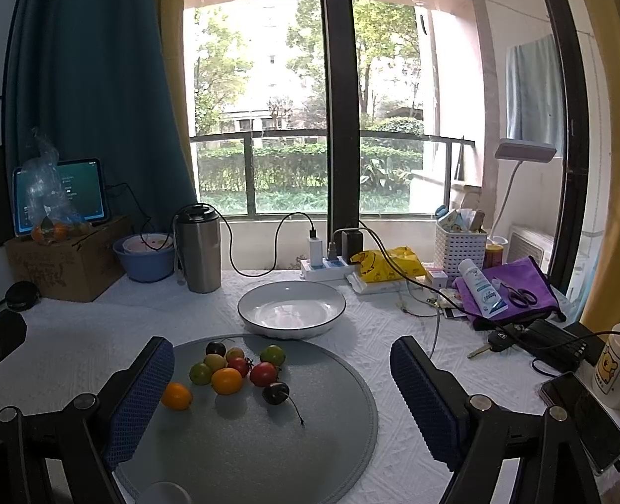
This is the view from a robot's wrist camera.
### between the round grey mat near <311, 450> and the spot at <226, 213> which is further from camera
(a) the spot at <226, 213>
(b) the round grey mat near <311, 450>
(a) the spot at <226, 213>

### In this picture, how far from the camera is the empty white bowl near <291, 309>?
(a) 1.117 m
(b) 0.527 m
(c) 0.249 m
(b) 0.527 m

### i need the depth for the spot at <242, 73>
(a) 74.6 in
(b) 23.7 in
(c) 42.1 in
(a) 74.6 in

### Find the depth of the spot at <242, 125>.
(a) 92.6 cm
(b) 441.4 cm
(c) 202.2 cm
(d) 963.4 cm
(c) 202.2 cm

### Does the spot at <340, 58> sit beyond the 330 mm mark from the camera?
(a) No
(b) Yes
(b) Yes

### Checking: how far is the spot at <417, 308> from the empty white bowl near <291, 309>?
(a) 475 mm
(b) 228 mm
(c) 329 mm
(b) 228 mm

